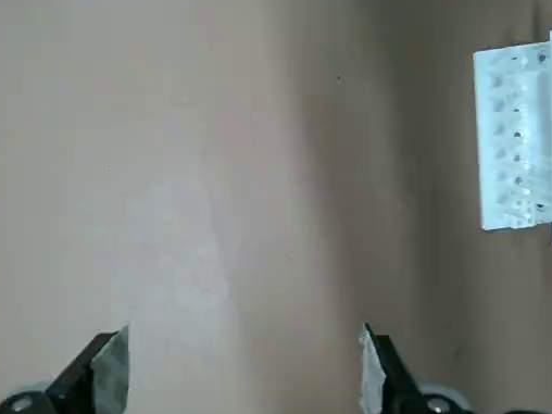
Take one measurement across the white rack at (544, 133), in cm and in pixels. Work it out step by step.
True span ~ 21.5 cm
Edge pixels: (544, 44), (544, 222)
Span in pixels = 222 - 44 = 178 px
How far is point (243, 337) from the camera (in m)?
0.558
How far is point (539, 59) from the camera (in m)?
0.491
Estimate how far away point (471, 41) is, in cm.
50.0
